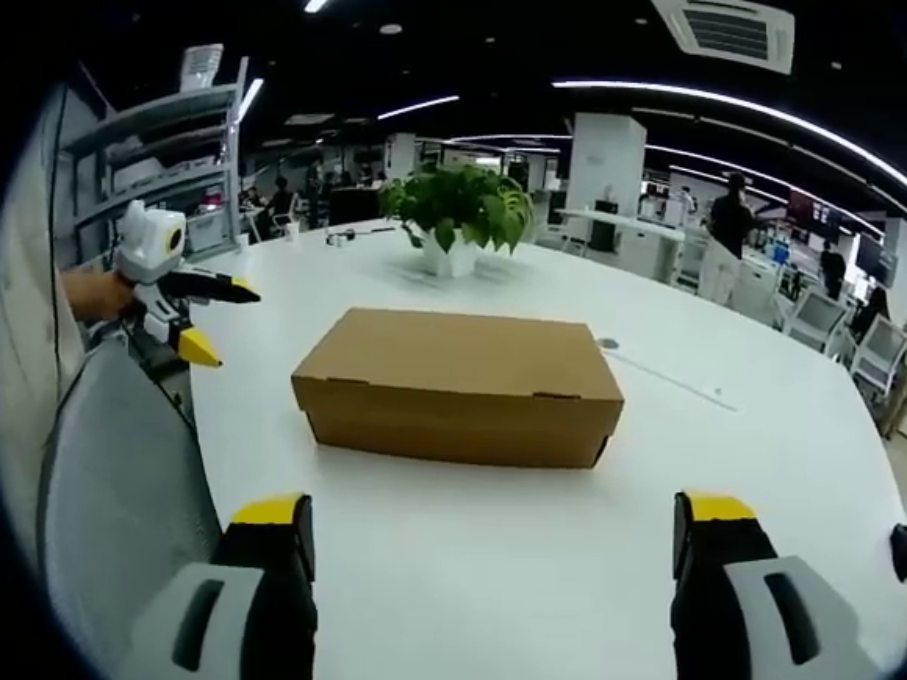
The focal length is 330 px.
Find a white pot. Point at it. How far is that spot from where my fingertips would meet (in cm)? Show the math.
Where the fingertips would meet: at (520, 488), depth ≈ 12.8 cm
White pot: at (454, 264), depth ≈ 79.6 cm
Forward = object depth - fingertip depth = 79.6 - 12.8 = 66.8 cm
Right of the fingertips ≈ -10.6 cm
Down from the fingertips ≈ -27.7 cm
Distance = √(forward² + right² + down²) = √(66.8² + (-10.6)² + (-27.7)²) = 73.1 cm
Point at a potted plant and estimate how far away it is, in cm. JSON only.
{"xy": [465, 210], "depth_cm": 69.0}
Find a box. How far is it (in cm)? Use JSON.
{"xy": [471, 390], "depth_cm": 26.3}
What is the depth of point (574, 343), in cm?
34.4
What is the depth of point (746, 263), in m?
2.076
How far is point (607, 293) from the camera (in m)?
0.799
